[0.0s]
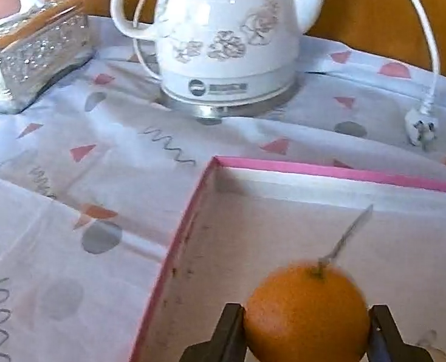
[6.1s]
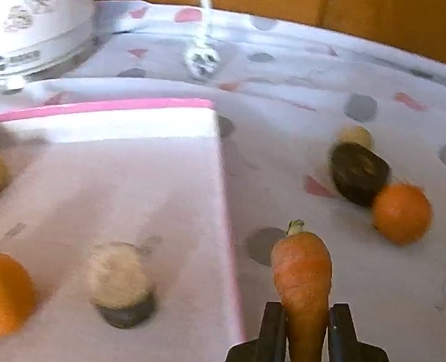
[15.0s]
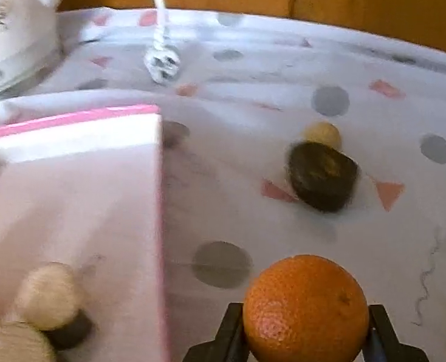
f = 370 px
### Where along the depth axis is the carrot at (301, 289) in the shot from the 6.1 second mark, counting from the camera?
117 millimetres

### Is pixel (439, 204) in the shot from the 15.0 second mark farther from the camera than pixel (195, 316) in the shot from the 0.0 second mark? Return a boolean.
true

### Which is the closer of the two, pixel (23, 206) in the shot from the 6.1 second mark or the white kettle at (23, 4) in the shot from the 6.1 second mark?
pixel (23, 206) in the shot from the 6.1 second mark

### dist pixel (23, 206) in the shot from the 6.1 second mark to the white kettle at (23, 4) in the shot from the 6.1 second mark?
212 millimetres

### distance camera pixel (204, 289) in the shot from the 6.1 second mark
186 millimetres

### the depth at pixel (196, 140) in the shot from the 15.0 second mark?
272 millimetres

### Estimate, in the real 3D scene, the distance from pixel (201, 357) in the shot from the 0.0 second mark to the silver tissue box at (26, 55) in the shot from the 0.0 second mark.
448 millimetres

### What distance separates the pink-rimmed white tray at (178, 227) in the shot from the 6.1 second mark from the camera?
215 millimetres

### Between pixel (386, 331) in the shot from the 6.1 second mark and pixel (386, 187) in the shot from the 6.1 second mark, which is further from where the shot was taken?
pixel (386, 187) in the shot from the 6.1 second mark

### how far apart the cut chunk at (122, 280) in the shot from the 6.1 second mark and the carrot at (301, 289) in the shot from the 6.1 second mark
83 millimetres

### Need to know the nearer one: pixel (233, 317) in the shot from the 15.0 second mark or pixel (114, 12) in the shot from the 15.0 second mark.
pixel (233, 317) in the shot from the 15.0 second mark

